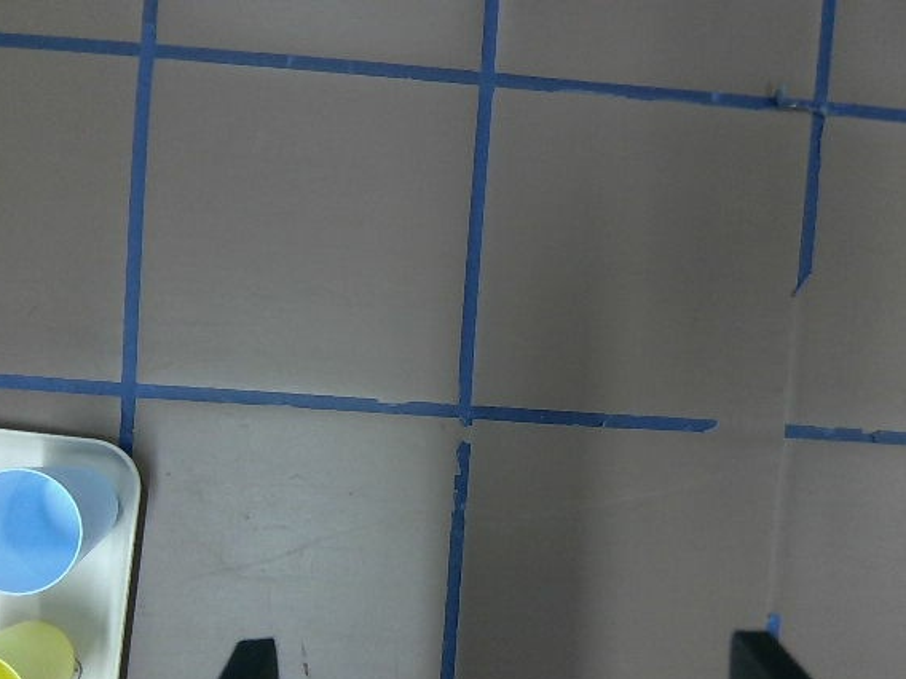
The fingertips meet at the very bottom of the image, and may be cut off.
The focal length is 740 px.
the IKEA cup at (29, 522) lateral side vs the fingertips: left
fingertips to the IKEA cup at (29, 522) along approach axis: 30.7 centimeters
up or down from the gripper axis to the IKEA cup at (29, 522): down
